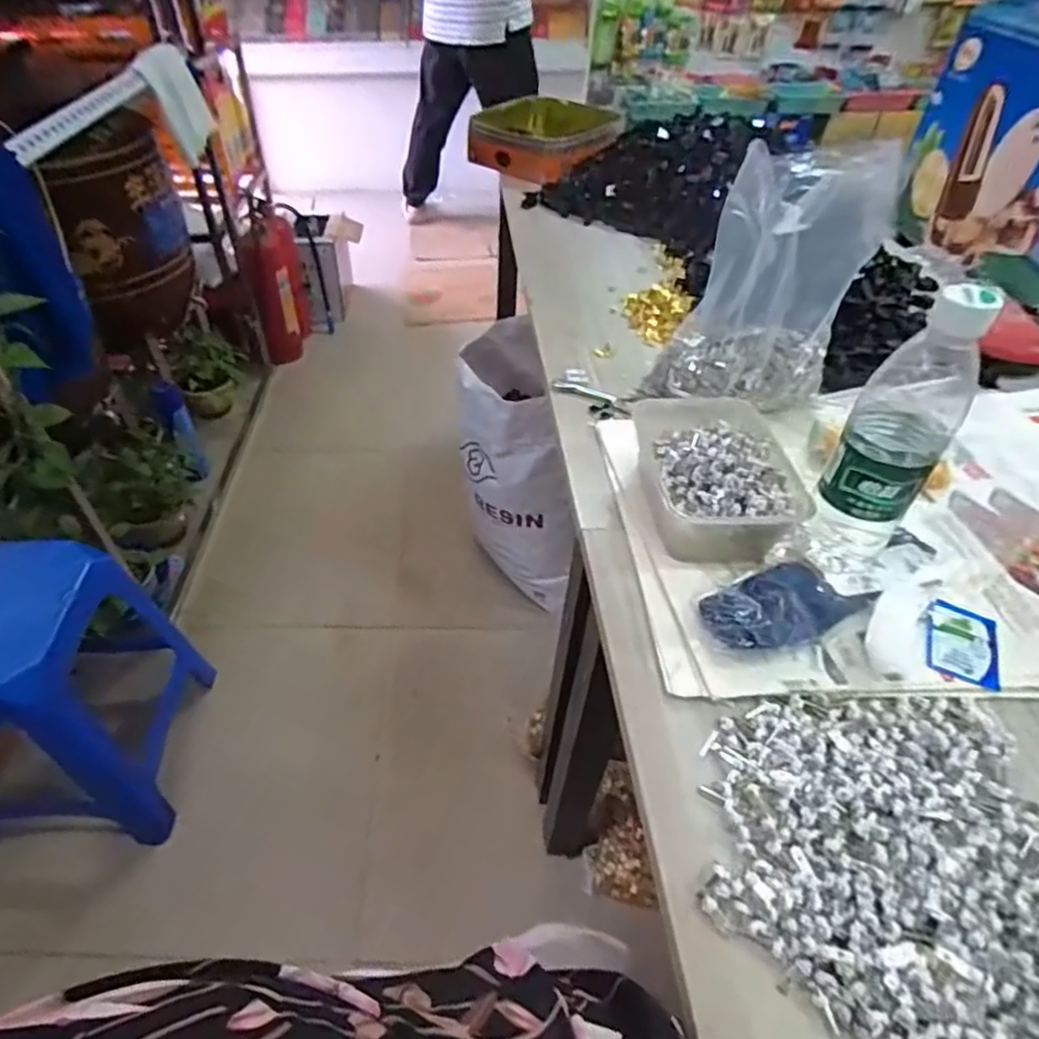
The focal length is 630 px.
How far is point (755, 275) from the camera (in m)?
0.553
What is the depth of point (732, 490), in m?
0.532
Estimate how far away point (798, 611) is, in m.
0.467
